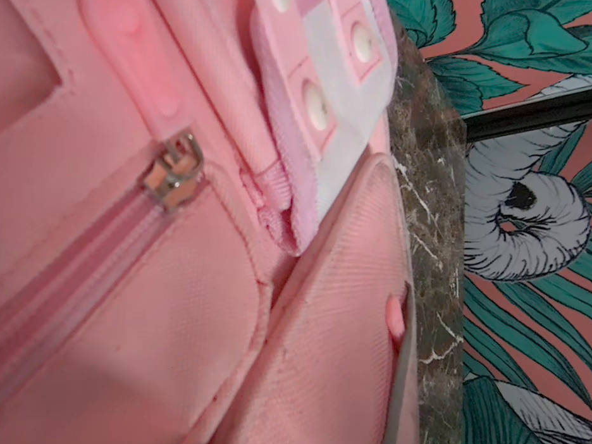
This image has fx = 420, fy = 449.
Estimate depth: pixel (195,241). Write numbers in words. ten centimetres
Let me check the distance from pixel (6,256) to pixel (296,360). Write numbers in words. eight centimetres
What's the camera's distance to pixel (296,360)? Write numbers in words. twelve centimetres
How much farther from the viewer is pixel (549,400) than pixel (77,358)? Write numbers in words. fifty-six centimetres
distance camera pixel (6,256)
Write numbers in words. six centimetres
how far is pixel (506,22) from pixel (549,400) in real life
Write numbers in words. forty-six centimetres
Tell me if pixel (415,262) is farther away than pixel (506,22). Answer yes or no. no
